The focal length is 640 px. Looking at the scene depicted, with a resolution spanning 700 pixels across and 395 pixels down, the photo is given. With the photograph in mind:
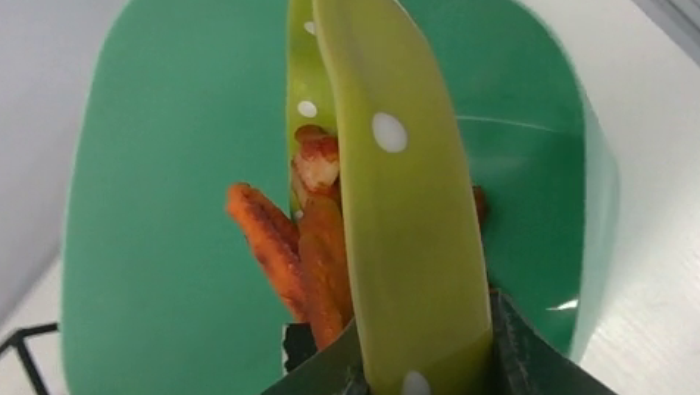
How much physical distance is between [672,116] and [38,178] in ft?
1.74

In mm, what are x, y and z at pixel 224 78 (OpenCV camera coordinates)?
(-56, -54, 304)

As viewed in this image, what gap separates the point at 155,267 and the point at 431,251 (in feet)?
0.71

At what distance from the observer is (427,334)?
0.10 m

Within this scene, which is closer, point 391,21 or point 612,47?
point 391,21

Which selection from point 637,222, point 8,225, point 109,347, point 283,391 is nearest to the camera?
point 283,391

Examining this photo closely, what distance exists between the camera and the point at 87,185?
0.28 metres

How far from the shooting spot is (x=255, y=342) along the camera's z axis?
1.004ft

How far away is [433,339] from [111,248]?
0.22 meters

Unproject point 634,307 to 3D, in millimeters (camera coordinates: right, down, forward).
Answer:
(196, 76, 410)

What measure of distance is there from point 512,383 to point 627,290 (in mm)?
368

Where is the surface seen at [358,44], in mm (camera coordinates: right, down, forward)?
(2, -28, 120)

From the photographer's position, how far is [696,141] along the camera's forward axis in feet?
1.30

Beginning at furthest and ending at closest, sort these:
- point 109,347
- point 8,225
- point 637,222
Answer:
1. point 8,225
2. point 637,222
3. point 109,347

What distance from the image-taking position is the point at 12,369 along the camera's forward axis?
70.8 centimetres

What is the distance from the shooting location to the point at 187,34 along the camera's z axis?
0.931 feet

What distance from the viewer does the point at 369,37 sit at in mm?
122

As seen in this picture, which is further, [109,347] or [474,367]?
[109,347]

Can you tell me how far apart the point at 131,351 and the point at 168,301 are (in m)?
0.03

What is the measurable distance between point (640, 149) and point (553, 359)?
0.36 m

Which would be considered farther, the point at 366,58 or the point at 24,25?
the point at 24,25

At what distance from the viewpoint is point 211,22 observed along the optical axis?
11.06 inches

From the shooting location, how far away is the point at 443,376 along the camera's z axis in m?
0.10
